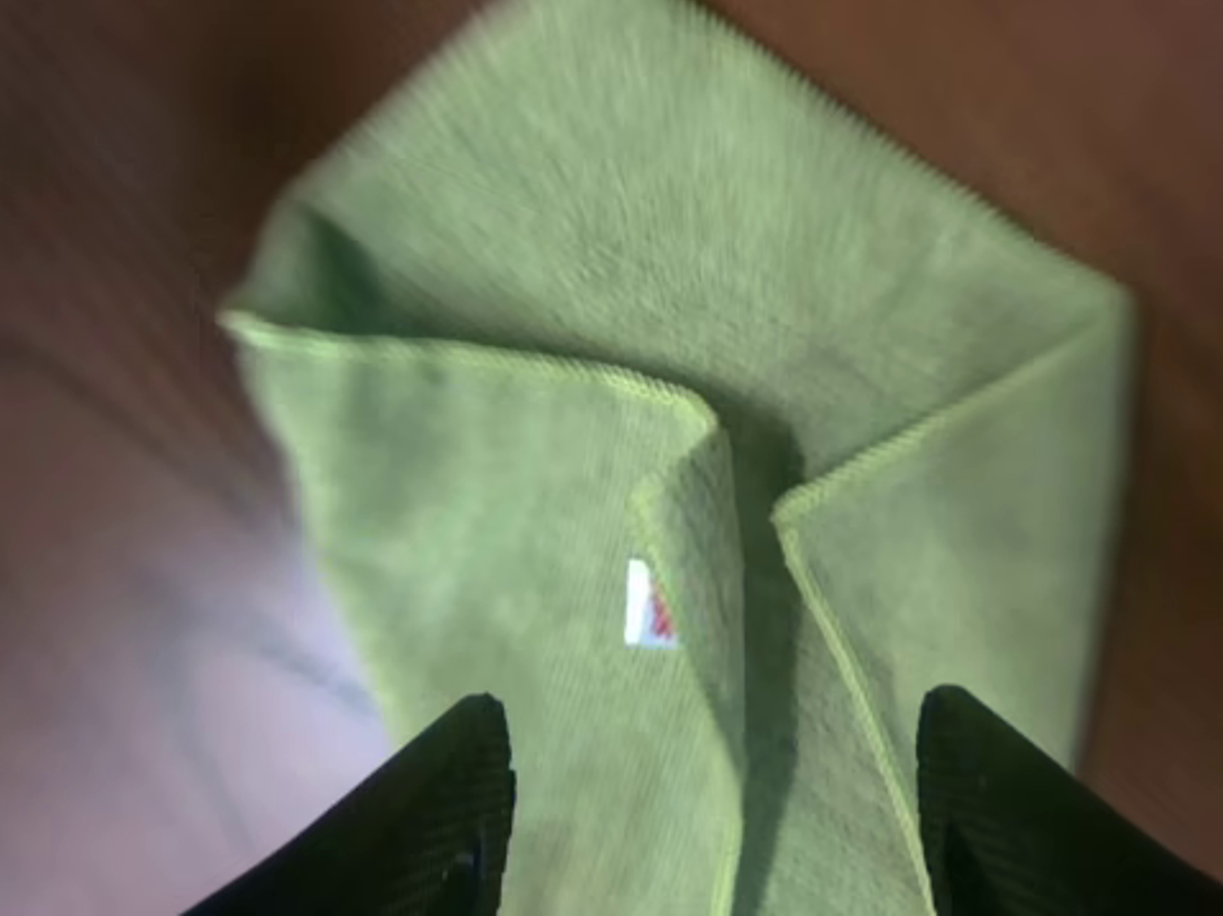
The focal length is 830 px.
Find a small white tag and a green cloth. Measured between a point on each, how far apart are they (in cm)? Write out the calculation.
Small white tag: at (651, 633), depth ≈ 21.9 cm
Green cloth: at (640, 328), depth ≈ 21.7 cm
Offset across the image ≈ 8.0 cm
Depth offset = 21.9 − 21.7 = 0.2 cm
Straight-line distance = √(offset across the image² + depth offset²) = √(8.0² + 0.2²) = 8.0 cm
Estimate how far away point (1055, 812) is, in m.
0.068
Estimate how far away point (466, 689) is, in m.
0.229
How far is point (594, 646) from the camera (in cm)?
22.3
